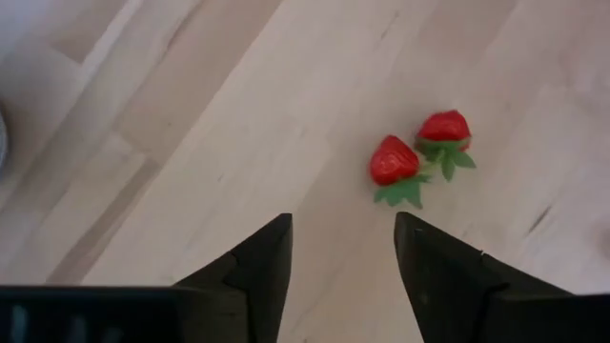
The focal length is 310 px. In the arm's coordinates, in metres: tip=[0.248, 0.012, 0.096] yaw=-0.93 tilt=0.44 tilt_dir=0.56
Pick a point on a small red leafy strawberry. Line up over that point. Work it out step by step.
Small red leafy strawberry: at (443, 134)
Going straight down, the gripper lands at: (317, 217)
Gap right in the image ≈ 0.077 m
Gap up in the image ≈ 0.051 m
Image right, in the arm's axes = (cos(yaw), sin(yaw)) = (cos(-0.93), sin(-0.93)) = (0.598, -0.802)
Image up, in the arm's axes = (-sin(yaw), cos(yaw)) = (0.802, 0.598)
Move = gap right × image right + gap up × image up = 0.077 × (0.598, -0.802) + 0.051 × (0.802, 0.598) = (0.087, -0.031) m
New position = tip + move = (0.248, 0.012) + (0.087, -0.031) = (0.335, -0.019) m
Length of the move = √(0.087² + (-0.031)²) = 0.092 m
Lined up before moving (within 0.02 m)? 0.092 ≥ 0.02, so no
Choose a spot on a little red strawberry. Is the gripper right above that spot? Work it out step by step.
Little red strawberry: at (395, 161)
Going straight down, the gripper lands at: (317, 217)
Gap right in the image ≈ 0.046 m
Gap up in the image ≈ 0.035 m
Image right, in the arm's axes = (cos(yaw), sin(yaw)) = (cos(-0.93), sin(-0.93)) = (0.598, -0.802)
Image up, in the arm's axes = (-sin(yaw), cos(yaw)) = (0.802, 0.598)
Move = gap right × image right + gap up × image up = 0.046 × (0.598, -0.802) + 0.035 × (0.802, 0.598) = (0.056, -0.016) m
New position = tip + move = (0.248, 0.012) + (0.056, -0.016) = (0.304, -0.004) m
Length of the move = √(0.056² + (-0.016)²) = 0.058 m
Lined up (within 0.02 m)? 0.058 ≥ 0.02, so no
